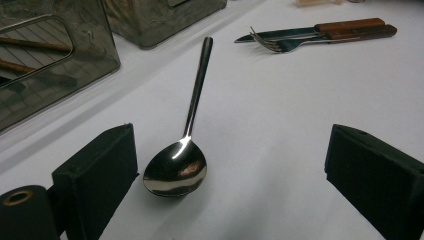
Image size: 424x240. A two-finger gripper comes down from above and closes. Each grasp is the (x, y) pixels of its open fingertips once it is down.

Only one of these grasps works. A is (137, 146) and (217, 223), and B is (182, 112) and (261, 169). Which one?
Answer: A

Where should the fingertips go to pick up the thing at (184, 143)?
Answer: [[154, 148], [210, 206]]

